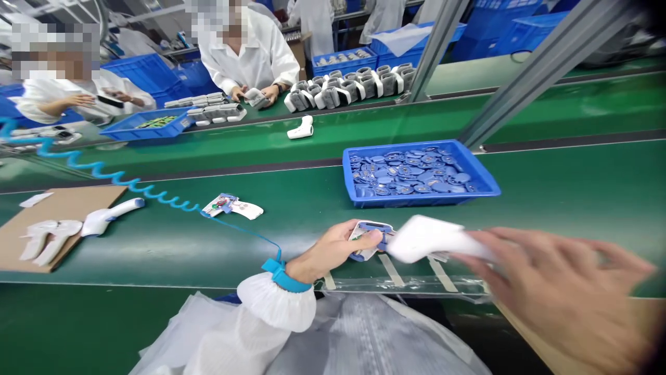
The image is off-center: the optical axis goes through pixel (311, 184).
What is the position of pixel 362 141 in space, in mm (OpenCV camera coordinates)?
(254, -286, 805)

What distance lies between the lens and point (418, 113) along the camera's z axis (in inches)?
23.74

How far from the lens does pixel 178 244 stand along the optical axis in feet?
1.294

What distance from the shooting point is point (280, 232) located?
1.192 feet

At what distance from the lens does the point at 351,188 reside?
32.0cm

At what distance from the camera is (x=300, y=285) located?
8.79 inches

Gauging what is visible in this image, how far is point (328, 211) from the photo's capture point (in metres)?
0.369

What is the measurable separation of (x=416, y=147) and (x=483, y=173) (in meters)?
0.138

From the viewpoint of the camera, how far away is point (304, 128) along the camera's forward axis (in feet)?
1.802

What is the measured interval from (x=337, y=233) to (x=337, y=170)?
23.8cm

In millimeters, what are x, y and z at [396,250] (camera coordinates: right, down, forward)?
(114, 117, 216)

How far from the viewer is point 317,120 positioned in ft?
2.361

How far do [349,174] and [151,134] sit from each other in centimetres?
84.1

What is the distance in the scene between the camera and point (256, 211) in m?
0.391

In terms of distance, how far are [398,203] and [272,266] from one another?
0.913ft

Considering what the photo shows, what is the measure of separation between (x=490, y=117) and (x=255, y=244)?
576 millimetres

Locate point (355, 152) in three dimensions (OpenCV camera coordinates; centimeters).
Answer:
(11.0, -10.7, 40.2)
